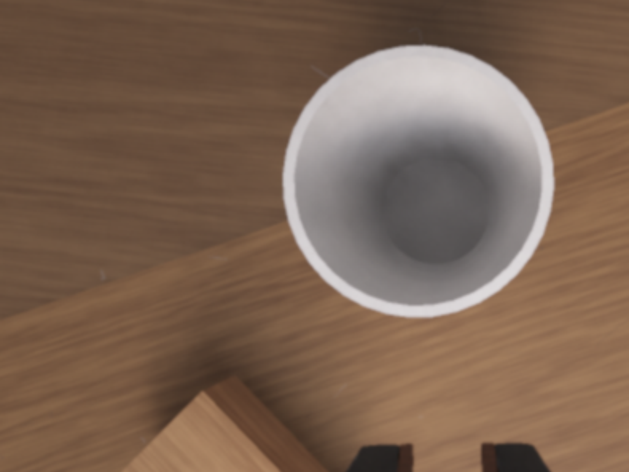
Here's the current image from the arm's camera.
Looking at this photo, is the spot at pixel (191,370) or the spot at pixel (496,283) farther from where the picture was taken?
The spot at pixel (191,370)
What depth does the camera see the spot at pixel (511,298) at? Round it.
26 cm
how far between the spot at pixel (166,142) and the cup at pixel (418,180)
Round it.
12 cm
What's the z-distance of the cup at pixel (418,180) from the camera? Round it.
27 cm
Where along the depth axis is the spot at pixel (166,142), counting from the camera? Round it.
31 cm
